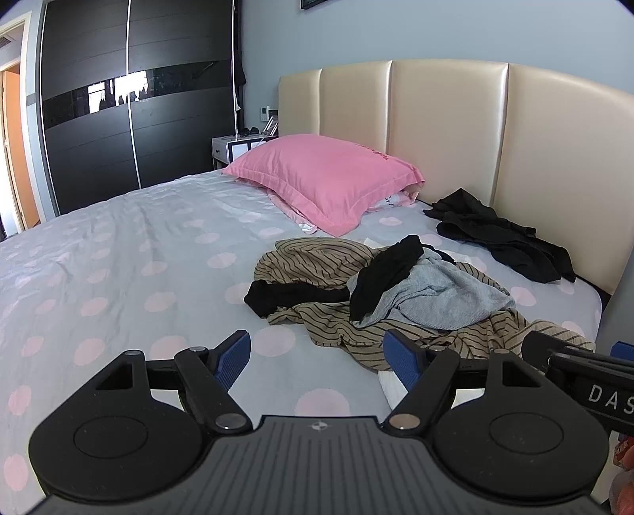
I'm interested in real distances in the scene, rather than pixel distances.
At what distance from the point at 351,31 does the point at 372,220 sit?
1.01 metres

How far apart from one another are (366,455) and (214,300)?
544 mm

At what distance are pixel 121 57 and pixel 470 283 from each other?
262.3 centimetres

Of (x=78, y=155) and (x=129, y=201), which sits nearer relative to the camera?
(x=129, y=201)

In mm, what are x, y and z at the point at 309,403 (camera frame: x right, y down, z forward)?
(-14, 181, 356)

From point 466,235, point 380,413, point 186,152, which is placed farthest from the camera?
point 186,152

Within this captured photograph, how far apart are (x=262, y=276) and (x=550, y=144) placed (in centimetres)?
81.1

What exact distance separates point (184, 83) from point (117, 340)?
7.526 ft

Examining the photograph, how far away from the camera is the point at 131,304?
525mm

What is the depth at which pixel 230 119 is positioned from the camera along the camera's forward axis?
2281 millimetres

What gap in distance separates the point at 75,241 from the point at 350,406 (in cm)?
106.5

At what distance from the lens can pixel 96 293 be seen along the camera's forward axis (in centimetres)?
54.5

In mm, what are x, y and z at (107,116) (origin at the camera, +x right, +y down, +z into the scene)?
(-1652, -1151, 1642)

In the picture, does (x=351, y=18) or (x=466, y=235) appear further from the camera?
(x=351, y=18)

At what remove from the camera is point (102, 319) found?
0.48m

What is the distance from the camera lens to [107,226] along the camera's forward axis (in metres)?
0.90

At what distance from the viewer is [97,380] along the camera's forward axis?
0.213ft

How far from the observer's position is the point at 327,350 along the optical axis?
0.44 m

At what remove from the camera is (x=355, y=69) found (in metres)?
1.05

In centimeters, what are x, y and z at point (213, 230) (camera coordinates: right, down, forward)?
(-31.6, -10.0, 83.2)

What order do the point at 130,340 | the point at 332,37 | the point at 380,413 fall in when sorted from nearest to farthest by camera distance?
the point at 380,413
the point at 130,340
the point at 332,37

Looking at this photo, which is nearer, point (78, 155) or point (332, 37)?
point (332, 37)

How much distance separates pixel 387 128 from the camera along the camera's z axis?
1045mm
